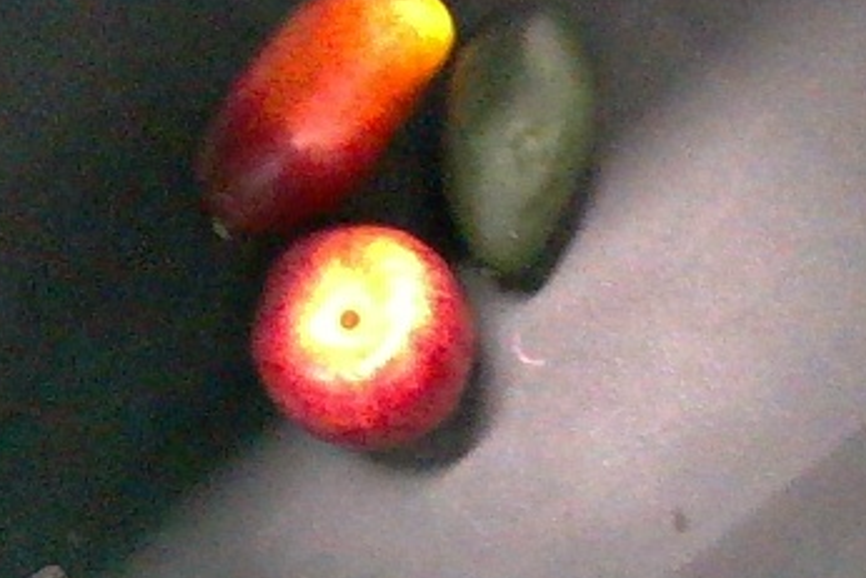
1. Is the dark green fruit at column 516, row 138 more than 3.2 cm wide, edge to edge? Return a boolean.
true
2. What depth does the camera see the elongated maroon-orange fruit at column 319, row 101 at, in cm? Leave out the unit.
37.2
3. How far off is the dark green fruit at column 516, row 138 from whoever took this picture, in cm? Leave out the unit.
35.6
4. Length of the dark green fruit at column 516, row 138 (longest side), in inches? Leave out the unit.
4.0
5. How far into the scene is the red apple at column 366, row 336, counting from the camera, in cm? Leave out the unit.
32.7
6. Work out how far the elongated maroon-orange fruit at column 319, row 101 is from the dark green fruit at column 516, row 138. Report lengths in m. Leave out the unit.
0.076
